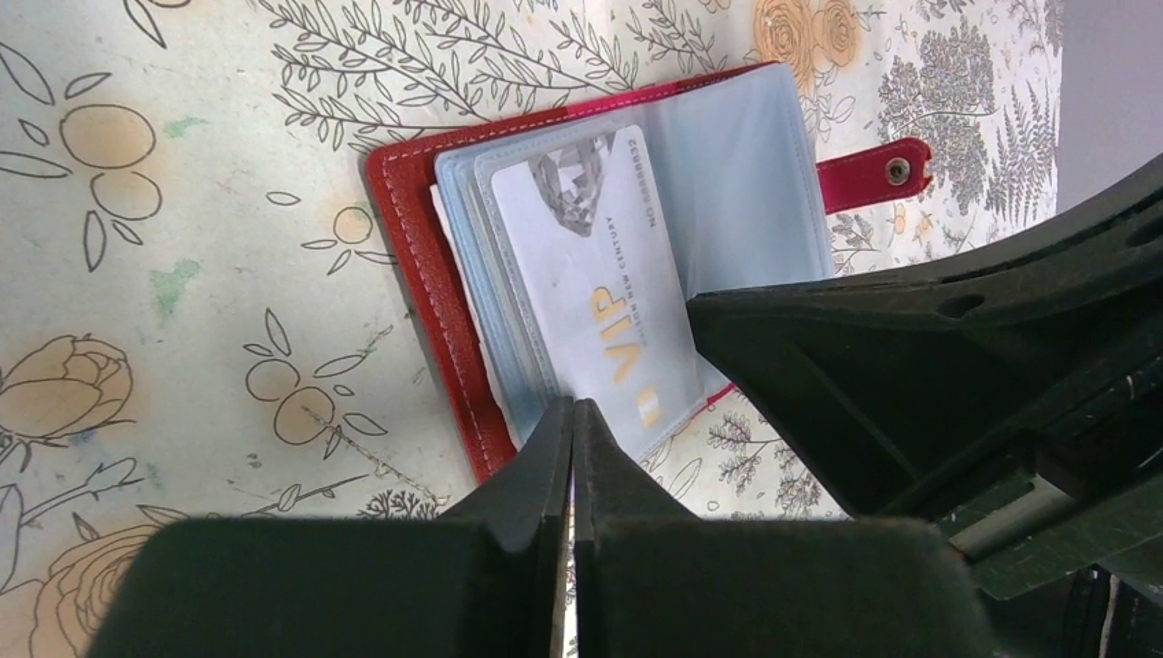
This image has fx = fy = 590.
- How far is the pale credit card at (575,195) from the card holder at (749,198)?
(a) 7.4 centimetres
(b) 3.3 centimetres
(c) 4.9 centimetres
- a
